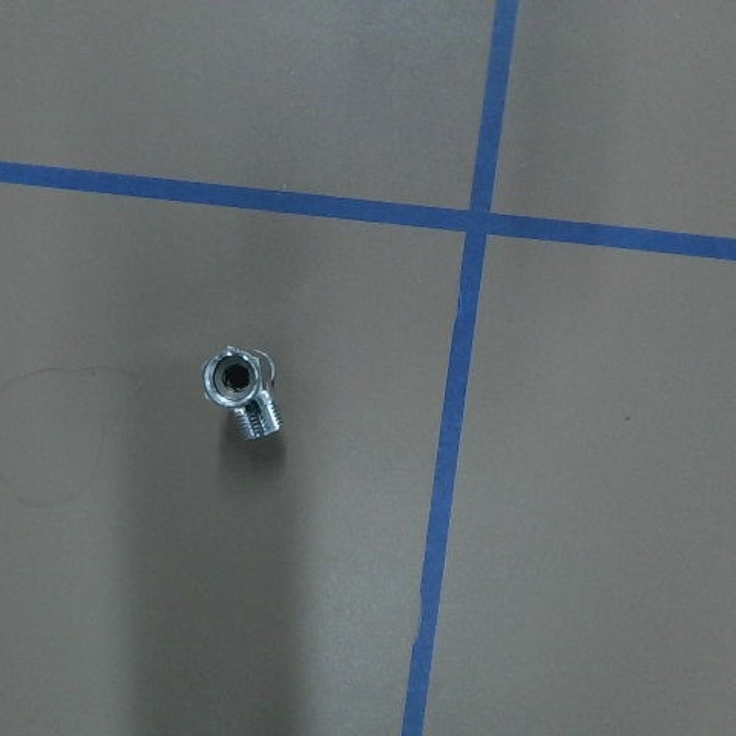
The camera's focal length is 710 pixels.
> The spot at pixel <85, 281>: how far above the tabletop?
~0.0cm.
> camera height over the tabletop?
~33.9cm.
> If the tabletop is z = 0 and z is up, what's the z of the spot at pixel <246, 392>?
~5.7cm.
